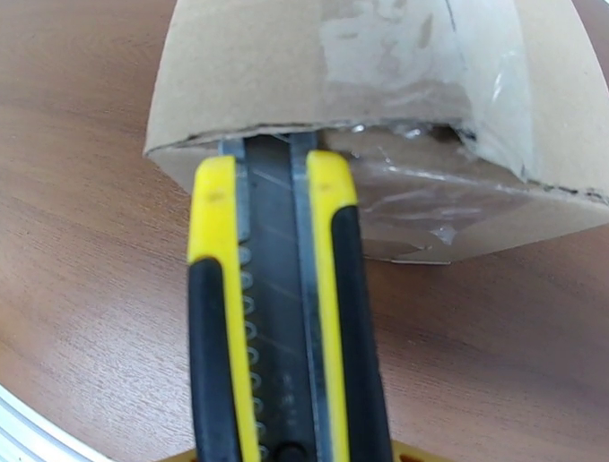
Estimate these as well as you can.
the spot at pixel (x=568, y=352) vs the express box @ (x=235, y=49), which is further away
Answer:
The spot at pixel (x=568, y=352)
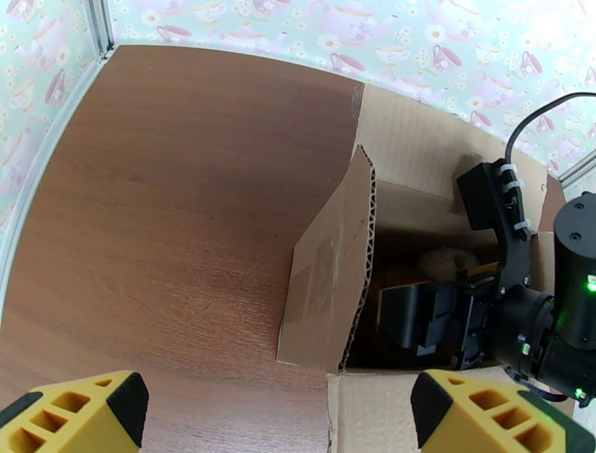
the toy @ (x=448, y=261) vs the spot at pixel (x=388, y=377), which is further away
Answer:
The toy @ (x=448, y=261)
